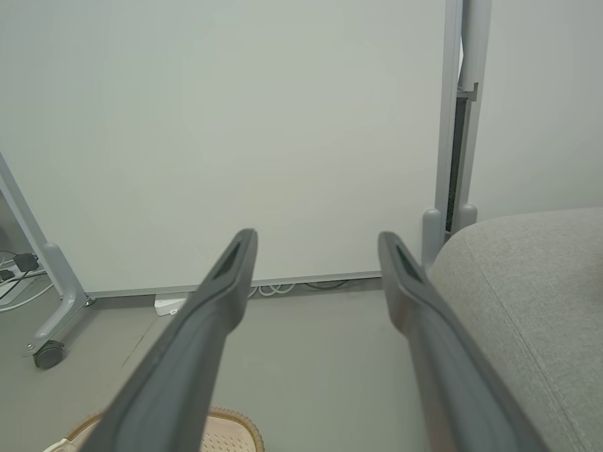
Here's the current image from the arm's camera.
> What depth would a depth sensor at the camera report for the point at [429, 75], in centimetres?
56
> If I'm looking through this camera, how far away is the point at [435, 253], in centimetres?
74
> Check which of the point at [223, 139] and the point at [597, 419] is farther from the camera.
point at [223, 139]
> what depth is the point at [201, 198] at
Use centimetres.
71
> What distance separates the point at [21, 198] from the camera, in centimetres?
75
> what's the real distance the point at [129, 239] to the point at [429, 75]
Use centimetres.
78
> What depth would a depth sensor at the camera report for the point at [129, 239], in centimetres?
78
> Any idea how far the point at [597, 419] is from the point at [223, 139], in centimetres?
66
